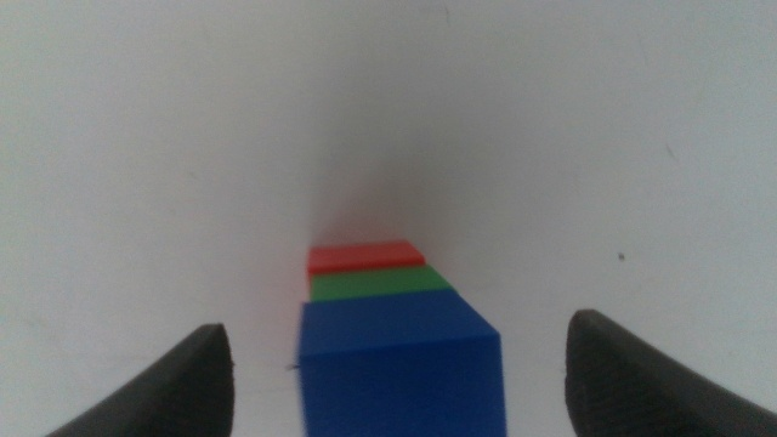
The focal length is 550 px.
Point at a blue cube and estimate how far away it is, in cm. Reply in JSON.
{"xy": [401, 352], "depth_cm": 16.3}
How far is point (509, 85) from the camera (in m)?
0.27
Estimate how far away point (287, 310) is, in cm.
26.5
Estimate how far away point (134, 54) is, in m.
0.25
